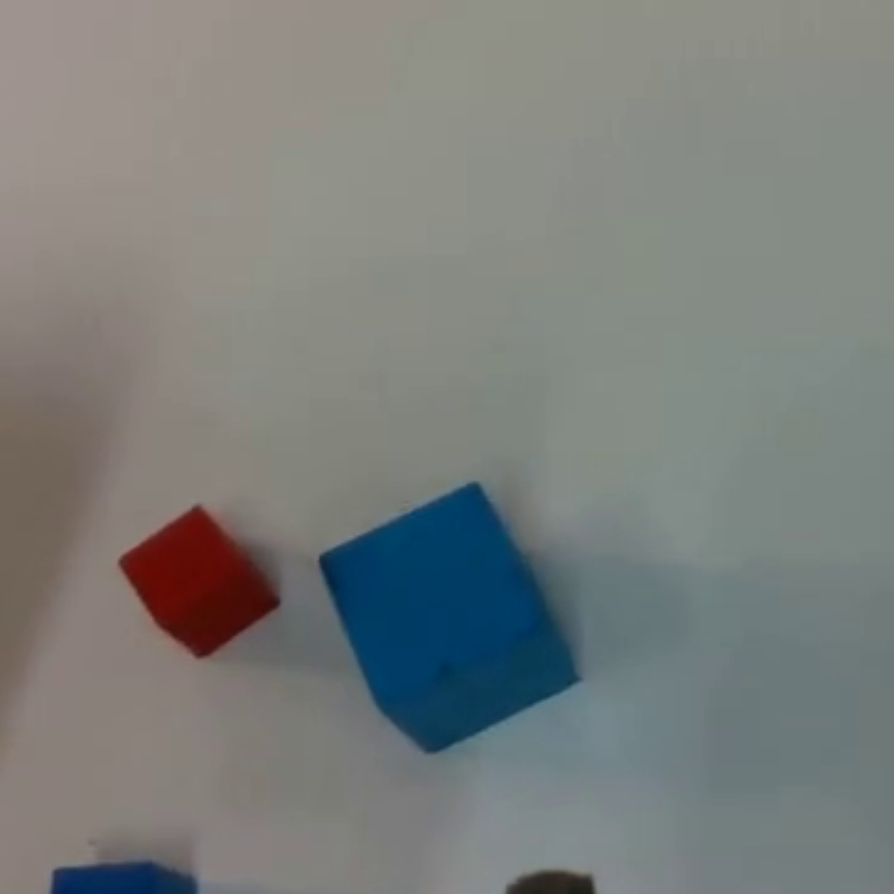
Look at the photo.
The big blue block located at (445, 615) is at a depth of 40 centimeters.
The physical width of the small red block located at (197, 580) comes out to 3 centimeters.
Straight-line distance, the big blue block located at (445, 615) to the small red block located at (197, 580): 9 centimeters.
